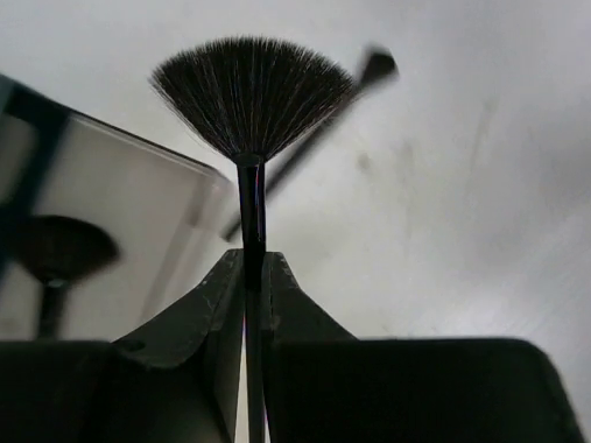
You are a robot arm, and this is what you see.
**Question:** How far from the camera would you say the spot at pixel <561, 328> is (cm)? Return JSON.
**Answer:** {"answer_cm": 32.6}

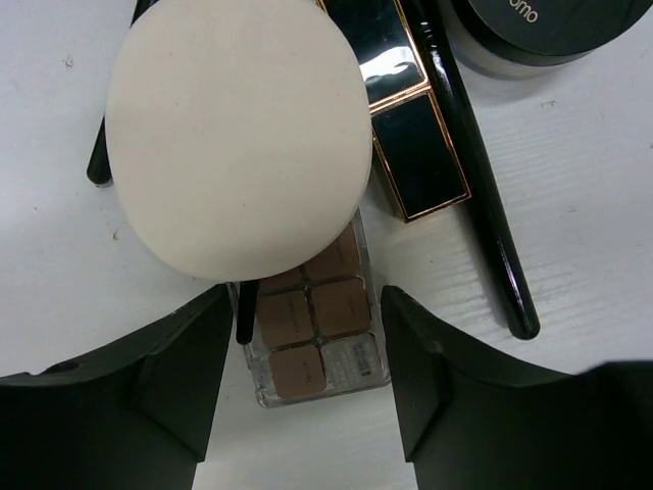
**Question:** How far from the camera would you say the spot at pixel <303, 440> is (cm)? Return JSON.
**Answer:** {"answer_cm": 16.4}

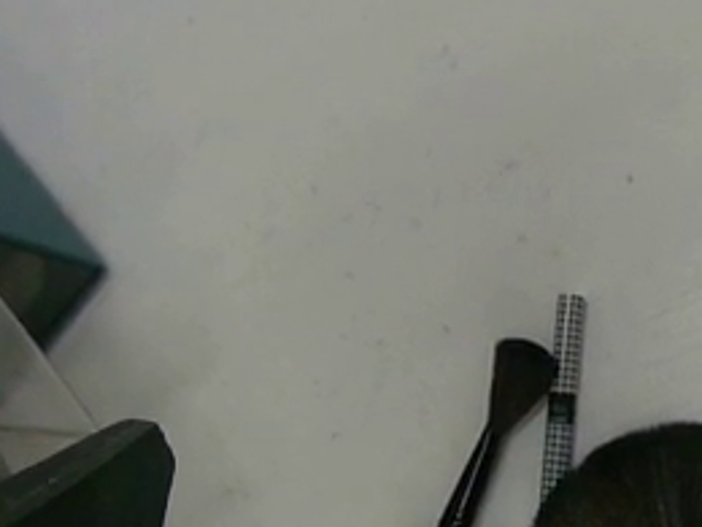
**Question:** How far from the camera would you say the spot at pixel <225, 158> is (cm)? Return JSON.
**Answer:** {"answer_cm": 46.8}

